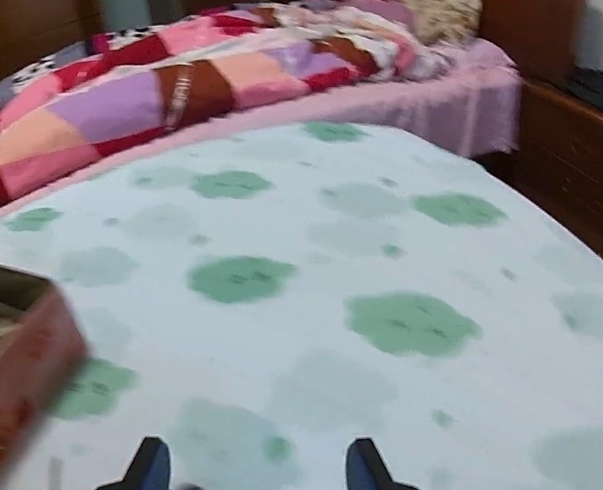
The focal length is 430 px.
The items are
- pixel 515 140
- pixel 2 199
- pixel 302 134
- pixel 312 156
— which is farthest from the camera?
pixel 515 140

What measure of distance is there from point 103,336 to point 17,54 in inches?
128.15

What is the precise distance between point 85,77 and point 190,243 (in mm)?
980

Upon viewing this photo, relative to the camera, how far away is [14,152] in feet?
2.469

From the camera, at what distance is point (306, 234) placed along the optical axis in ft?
0.951

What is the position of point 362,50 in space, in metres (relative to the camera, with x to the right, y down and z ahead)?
(0.191, -0.593, 1.188)

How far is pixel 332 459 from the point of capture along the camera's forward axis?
162 mm

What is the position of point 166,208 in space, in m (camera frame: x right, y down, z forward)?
(-0.108, -0.032, 0.334)

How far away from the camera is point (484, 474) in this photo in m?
0.148

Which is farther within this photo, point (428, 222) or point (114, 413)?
point (428, 222)

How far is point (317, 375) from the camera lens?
199 mm

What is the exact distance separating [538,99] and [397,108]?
23.79 inches

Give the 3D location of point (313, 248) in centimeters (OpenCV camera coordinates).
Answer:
(0.8, 0.2, 27.7)

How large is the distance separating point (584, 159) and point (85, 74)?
4.988 feet

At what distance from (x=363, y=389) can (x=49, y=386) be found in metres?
0.167

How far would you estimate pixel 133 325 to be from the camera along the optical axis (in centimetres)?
23.5

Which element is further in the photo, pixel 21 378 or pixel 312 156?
pixel 312 156

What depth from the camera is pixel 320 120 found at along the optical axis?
1.021 m

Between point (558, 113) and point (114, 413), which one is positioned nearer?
point (114, 413)

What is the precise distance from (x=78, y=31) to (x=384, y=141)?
10.408 ft

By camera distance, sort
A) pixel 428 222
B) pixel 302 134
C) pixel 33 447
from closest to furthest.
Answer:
pixel 33 447 → pixel 428 222 → pixel 302 134

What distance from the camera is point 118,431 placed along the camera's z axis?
0.176 meters

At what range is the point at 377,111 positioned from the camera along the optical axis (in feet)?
3.561
